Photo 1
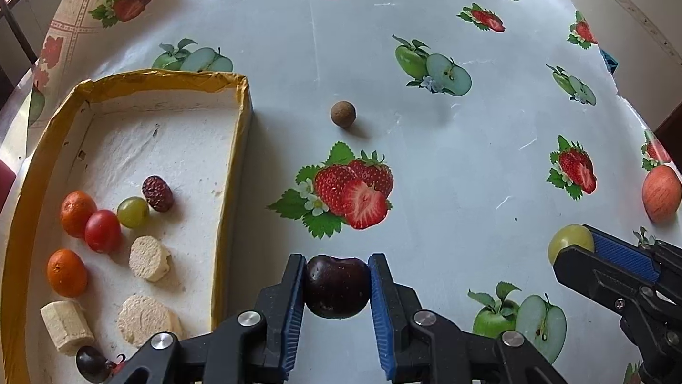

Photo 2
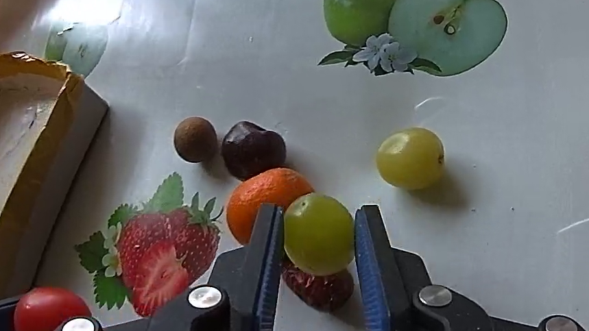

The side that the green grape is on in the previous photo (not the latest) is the left.
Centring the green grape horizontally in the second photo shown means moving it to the left.
